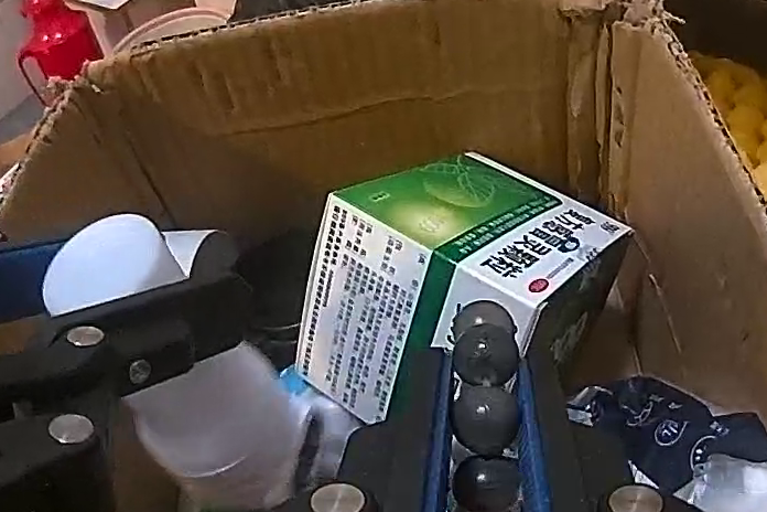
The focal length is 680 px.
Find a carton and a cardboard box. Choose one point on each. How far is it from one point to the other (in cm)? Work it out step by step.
Carton: at (418, 281), depth ≈ 19.9 cm
Cardboard box: at (748, 246), depth ≈ 16.3 cm
Gap across the image ≈ 8.7 cm
Depth gap = 19.9 - 16.3 = 3.6 cm
Distance = √(gap across the image² + depth gap²) = √(8.7² + 3.6²) = 9.4 cm
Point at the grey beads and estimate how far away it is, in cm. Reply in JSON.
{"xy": [484, 425], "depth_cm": 10.6}
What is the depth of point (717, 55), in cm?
94.1
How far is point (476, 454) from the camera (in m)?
0.107
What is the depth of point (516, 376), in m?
0.115
